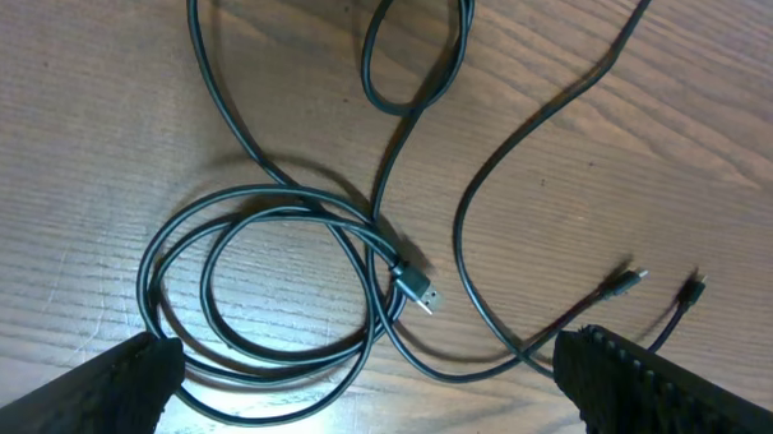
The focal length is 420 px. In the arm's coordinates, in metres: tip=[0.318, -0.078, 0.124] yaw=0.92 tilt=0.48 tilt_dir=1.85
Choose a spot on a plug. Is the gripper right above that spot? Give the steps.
Plug: at (419, 287)
Where the gripper would land: (293, 248)
Gap right in the image: about 0.067 m
Gap up in the image: about -0.024 m
Image right, in the arm's axes = (cos(yaw), sin(yaw)) = (cos(0.92), sin(0.92)) = (0.606, 0.796)
Image up, in the arm's axes = (-sin(yaw), cos(yaw)) = (-0.796, 0.606)
Move = gap right * image right + gap up * image up = 0.067 * (0.606, 0.796) + (-0.024) * (-0.796, 0.606) = (0.060, 0.039) m
Target = tip + move = (0.318, -0.078) + (0.060, 0.039) = (0.378, -0.039) m
Distance to move = sqrt(0.060^2 + 0.039^2) = 0.072 m
Lined up (within 0.02 m)? 0.072 >= 0.02, so no
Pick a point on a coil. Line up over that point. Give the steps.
Coil: at (263, 292)
Where the gripper would land: (293, 248)
Gap right in the image: about -0.016 m
Gap up in the image: about -0.024 m
Image right, in the arm's axes = (cos(yaw), sin(yaw)) = (cos(0.92), sin(0.92)) = (0.606, 0.796)
Image up, in the arm's axes = (-sin(yaw), cos(yaw)) = (-0.796, 0.606)
Move = gap right * image right + gap up * image up = -0.016 * (0.606, 0.796) + (-0.024) * (-0.796, 0.606) = (0.009, -0.027) m
Target = tip + move = (0.318, -0.078) + (0.009, -0.027) = (0.327, -0.105) m
Distance to move = sqrt(0.009^2 + (-0.027)^2) = 0.028 m
Lined up before the move (within 0.02 m)? 0.028 >= 0.02, so no
